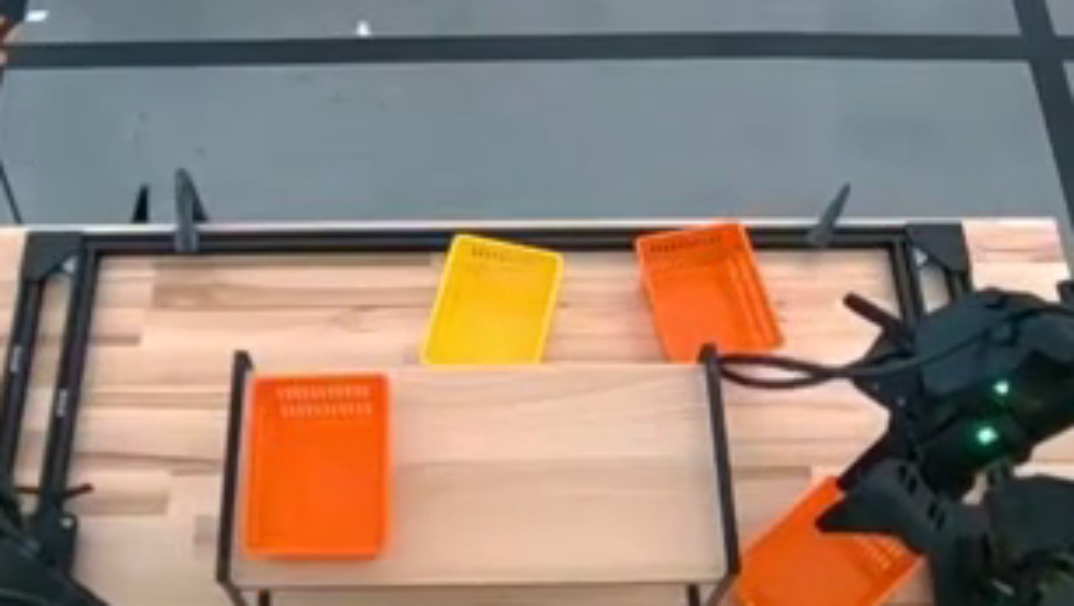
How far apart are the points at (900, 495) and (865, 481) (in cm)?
2.2
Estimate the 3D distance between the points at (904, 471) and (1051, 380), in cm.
9.9
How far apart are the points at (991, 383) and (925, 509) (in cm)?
9.6
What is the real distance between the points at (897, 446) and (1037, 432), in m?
0.123
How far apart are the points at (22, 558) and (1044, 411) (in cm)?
61.0
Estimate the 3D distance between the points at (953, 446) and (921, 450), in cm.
2.0
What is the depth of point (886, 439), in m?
0.798
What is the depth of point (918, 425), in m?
0.715
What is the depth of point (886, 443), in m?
0.799
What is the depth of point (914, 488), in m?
0.683
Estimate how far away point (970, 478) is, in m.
0.728
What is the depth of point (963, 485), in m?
0.721
